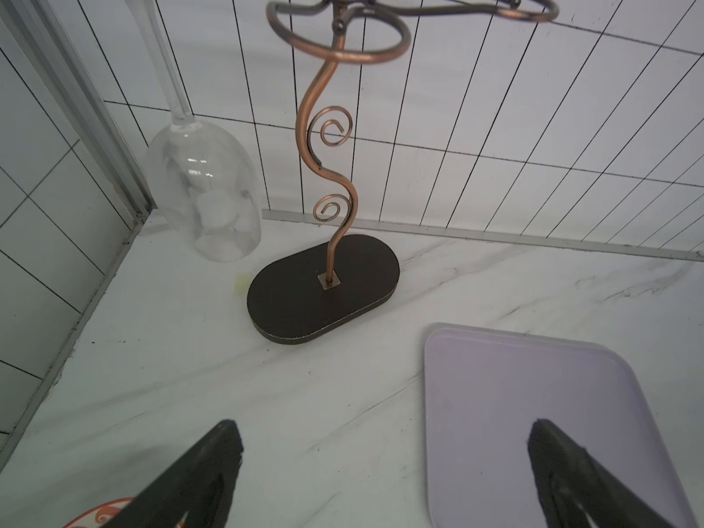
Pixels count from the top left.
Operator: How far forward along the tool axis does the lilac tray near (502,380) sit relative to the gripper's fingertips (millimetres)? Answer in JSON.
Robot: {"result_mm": 219}
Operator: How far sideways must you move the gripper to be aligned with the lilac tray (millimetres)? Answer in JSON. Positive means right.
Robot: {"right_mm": 161}
